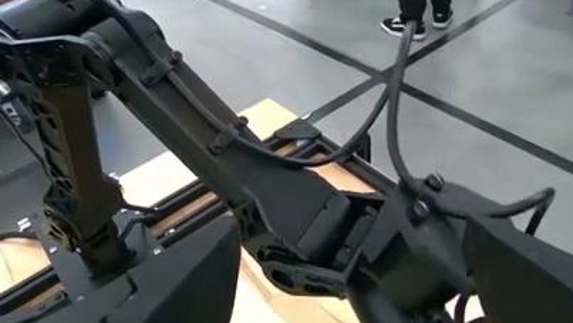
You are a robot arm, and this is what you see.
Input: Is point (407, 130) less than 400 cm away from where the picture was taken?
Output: yes
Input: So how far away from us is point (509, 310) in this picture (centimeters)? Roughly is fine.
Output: About 9 cm from the camera.
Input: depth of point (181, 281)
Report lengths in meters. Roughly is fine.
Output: Roughly 0.07 m.
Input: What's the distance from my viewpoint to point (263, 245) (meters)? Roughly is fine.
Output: Depth: 0.33 m.
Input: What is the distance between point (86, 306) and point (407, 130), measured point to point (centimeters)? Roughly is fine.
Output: They're about 221 cm apart.
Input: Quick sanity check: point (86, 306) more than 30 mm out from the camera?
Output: yes
